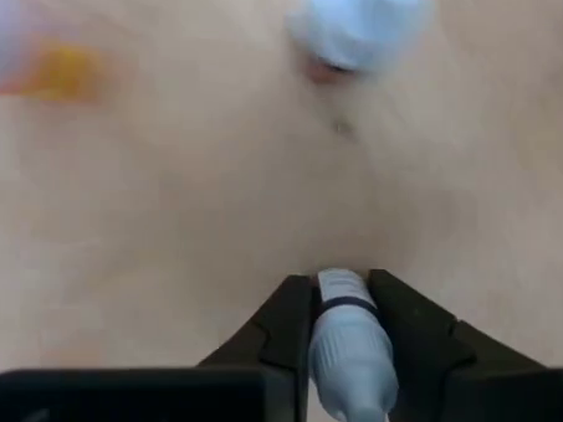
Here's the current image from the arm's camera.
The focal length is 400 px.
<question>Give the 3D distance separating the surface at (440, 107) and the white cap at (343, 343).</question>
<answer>Close to 2.8 inches.</answer>
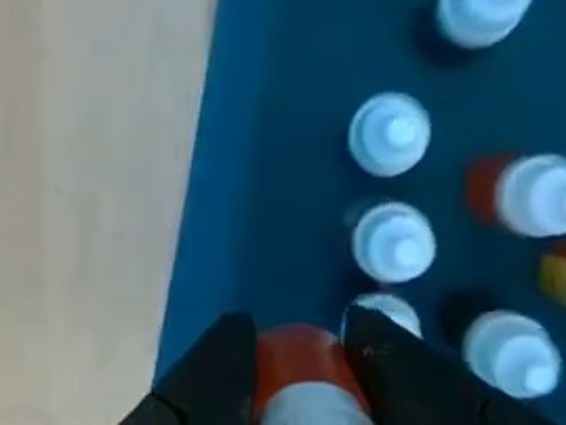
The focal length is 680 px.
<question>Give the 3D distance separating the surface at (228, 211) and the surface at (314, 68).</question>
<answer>Close to 1.9 inches.</answer>
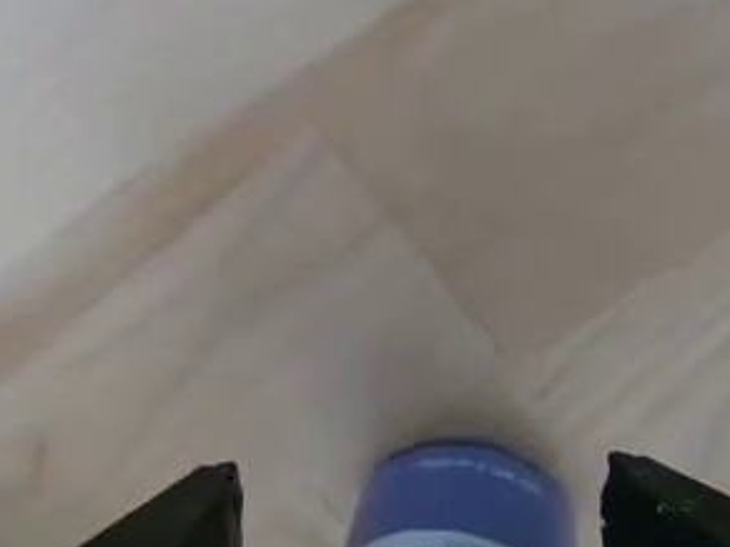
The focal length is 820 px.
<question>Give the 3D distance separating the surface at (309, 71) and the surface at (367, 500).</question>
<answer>Close to 2.5 inches.</answer>
